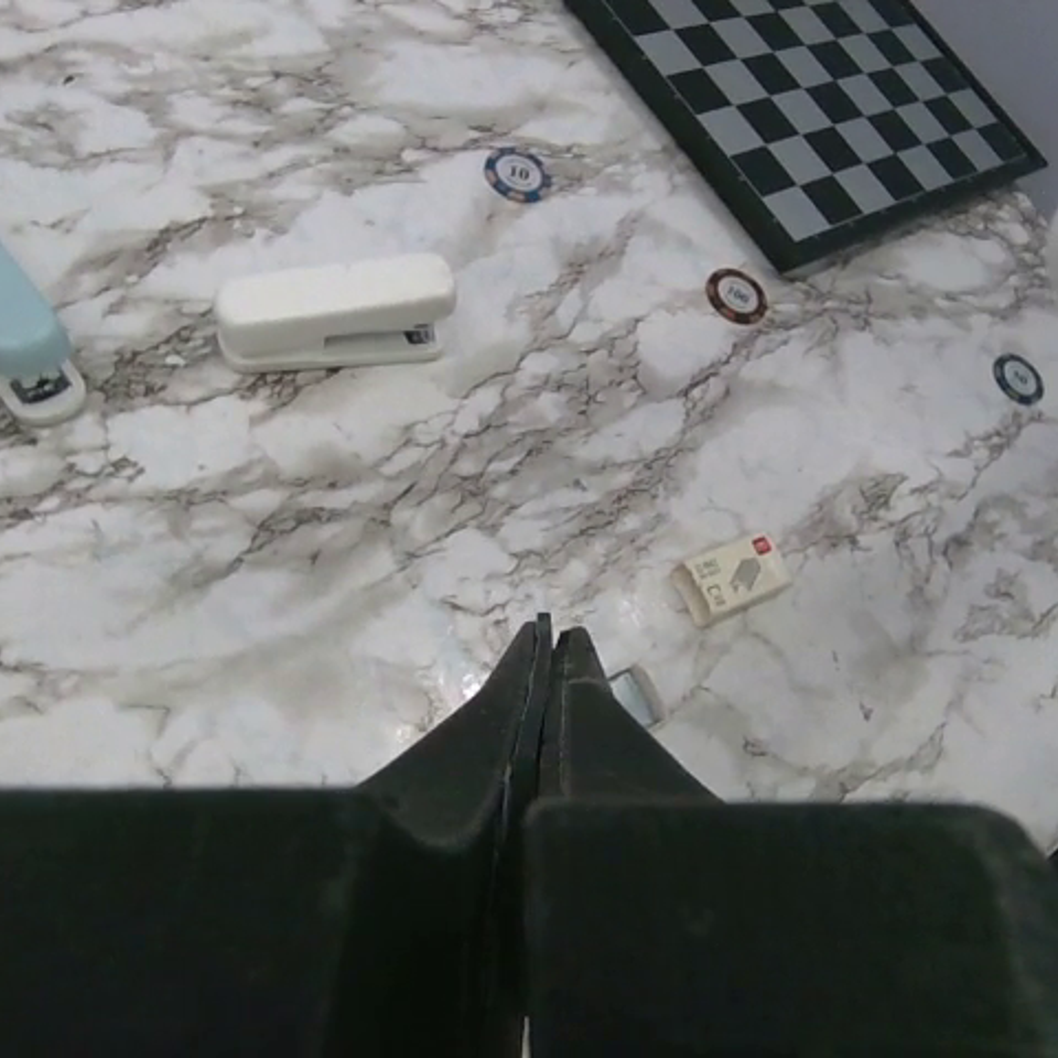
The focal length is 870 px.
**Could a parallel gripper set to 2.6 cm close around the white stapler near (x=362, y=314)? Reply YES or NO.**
NO.

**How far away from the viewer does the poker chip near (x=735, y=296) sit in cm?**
51.9 cm.

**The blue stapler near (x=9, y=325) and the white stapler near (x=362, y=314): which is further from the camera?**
The white stapler.

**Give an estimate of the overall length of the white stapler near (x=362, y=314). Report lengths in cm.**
10.2 cm.

